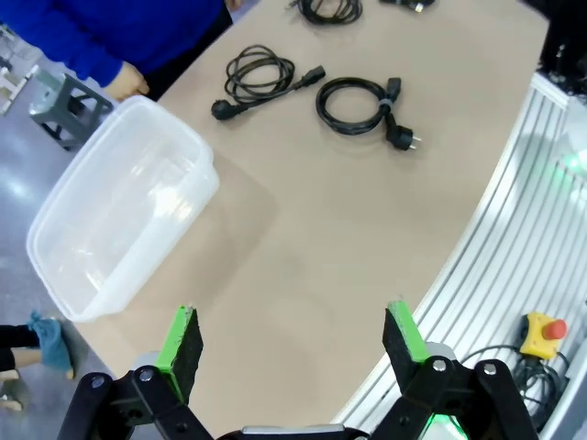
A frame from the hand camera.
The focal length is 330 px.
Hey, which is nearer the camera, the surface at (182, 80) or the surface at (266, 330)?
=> the surface at (266, 330)
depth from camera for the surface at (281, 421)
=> 0.429 m
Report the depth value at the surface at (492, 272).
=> 0.574 m
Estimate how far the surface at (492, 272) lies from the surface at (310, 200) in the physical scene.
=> 0.398 m
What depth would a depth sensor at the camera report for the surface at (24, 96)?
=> 2.045 m
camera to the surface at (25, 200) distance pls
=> 1.728 m
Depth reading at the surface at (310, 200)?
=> 0.506 m
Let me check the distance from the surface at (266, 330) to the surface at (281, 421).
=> 0.141 m
